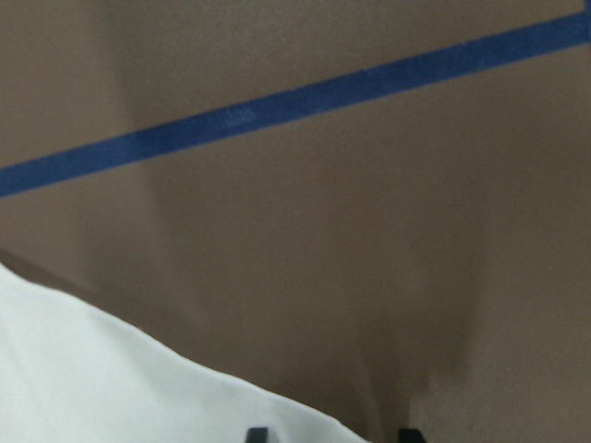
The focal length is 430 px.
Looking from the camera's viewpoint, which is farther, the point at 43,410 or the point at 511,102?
the point at 43,410

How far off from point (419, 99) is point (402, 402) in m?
0.108

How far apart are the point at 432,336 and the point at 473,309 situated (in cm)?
1.7

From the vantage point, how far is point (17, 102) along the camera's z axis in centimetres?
14.8

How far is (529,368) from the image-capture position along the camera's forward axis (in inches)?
5.99

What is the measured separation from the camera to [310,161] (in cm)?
14.6

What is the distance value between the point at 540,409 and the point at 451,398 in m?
0.033

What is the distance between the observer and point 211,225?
151 mm

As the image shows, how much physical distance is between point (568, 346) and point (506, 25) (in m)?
0.112

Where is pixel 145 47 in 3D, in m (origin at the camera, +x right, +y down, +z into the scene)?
(-0.051, -0.058, 0.143)

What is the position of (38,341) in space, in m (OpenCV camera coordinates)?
(-0.096, 0.045, 0.158)

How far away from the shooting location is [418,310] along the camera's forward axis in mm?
151

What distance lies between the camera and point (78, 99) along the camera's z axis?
0.481ft

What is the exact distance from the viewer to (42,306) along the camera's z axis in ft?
0.511

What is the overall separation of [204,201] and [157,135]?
2.8 centimetres

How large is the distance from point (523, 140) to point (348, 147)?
0.058 m

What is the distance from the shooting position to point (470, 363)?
6.02 inches

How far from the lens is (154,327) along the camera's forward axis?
0.514 feet

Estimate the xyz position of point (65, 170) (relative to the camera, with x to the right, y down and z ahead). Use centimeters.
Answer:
(-8.2, -1.8, 15.0)
